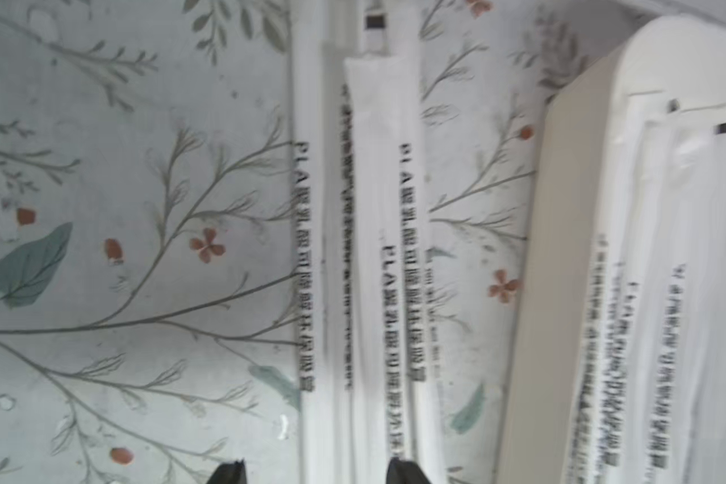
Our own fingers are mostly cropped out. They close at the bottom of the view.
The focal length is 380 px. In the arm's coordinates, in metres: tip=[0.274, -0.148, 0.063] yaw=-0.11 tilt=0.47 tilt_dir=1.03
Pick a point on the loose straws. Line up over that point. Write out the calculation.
Loose straws: at (383, 105)
Going straight down, the gripper lands at: (298, 399)
Error right in the picture: about 0.033 m
Error up in the picture: about 0.106 m
Picture right, in the arm's axes = (cos(yaw), sin(yaw)) = (cos(-0.11), sin(-0.11)) = (0.994, -0.110)
Picture up, in the arm's axes = (-sin(yaw), cos(yaw)) = (0.110, 0.994)
Move = error right * picture right + error up * picture up = 0.033 * (0.994, -0.110) + 0.106 * (0.110, 0.994) = (0.044, 0.102) m
Target = tip + move = (0.274, -0.148) + (0.044, 0.102) = (0.318, -0.046) m
Length of the move = sqrt(0.044^2 + 0.102^2) = 0.111 m
Lined up before moving (within 0.02 m)? 0.111 >= 0.02, so no
